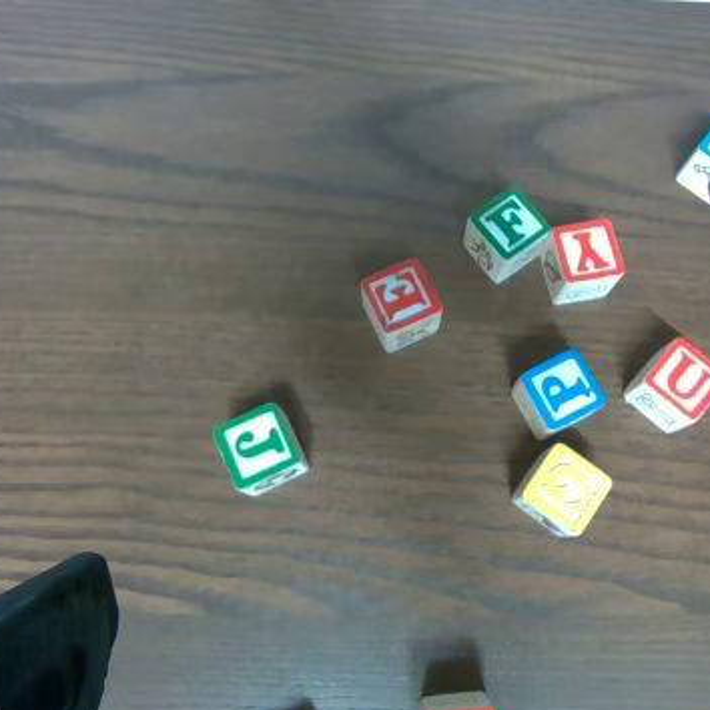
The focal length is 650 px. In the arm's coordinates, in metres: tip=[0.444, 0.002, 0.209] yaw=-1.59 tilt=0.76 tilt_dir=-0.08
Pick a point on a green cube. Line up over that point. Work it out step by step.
Green cube: at (261, 452)
Where the gripper would land: (393, 573)
Gap right in the image ~ -0.059 m
Gap up in the image ~ 0.050 m
Image right, in the arm's axes = (cos(yaw), sin(yaw)) = (cos(-1.59), sin(-1.59)) = (-0.019, -1.000)
Image up, in the arm's axes = (-sin(yaw), cos(yaw)) = (1.000, -0.019)
Move = gap right * image right + gap up * image up = -0.059 * (-0.019, -1.000) + 0.050 * (1.000, -0.019) = (0.051, 0.058) m
Target = tip + move = (0.444, 0.002) + (0.051, 0.058) = (0.495, 0.060) m
Distance to move = sqrt(0.051**2 + 0.058**2) = 0.077 m
Lined up before the move (within 0.02 m)? 0.077 >= 0.02, so no
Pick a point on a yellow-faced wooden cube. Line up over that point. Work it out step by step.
Yellow-faced wooden cube: at (560, 494)
Where the gripper would land: (393, 573)
Gap right in the image ~ 0.070 m
Gap up in the image ~ 0.033 m
Image right, in the arm's axes = (cos(yaw), sin(yaw)) = (cos(-1.59), sin(-1.59)) = (-0.019, -1.000)
Image up, in the arm's axes = (-sin(yaw), cos(yaw)) = (1.000, -0.019)
Move = gap right * image right + gap up * image up = 0.070 * (-0.019, -1.000) + 0.033 * (1.000, -0.019) = (0.032, -0.071) m
Target = tip + move = (0.444, 0.002) + (0.032, -0.071) = (0.476, -0.069) m
Distance to move = sqrt(0.032**2 + (-0.071)**2) = 0.078 m
Lined up before the move (within 0.02 m)? 0.078 >= 0.02, so no
